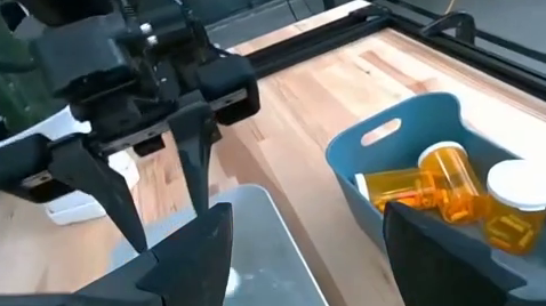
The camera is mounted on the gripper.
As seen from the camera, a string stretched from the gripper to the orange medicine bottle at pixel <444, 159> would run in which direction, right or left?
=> right
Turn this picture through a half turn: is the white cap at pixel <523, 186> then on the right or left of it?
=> left
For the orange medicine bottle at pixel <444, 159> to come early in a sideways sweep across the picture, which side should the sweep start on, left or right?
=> right
